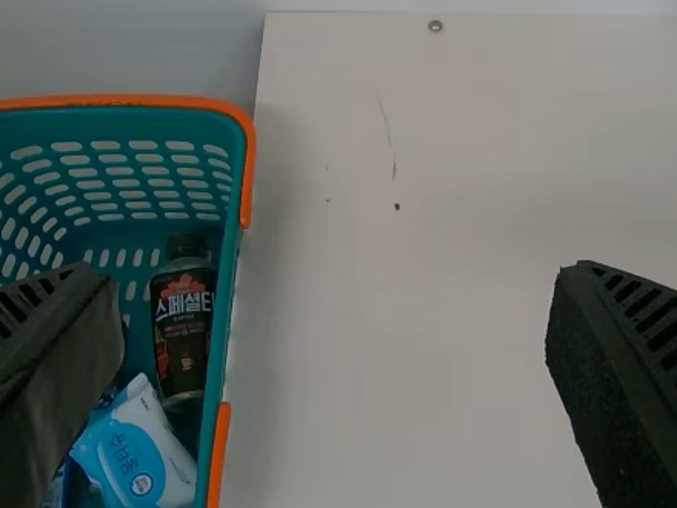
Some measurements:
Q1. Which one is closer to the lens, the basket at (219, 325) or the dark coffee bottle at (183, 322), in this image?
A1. The basket

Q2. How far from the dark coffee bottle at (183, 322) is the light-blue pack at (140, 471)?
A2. Approximately 12.5 centimeters

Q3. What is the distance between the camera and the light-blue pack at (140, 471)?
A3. Approximately 49.9 centimeters

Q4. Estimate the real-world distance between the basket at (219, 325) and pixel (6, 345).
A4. Approximately 31.5 centimeters

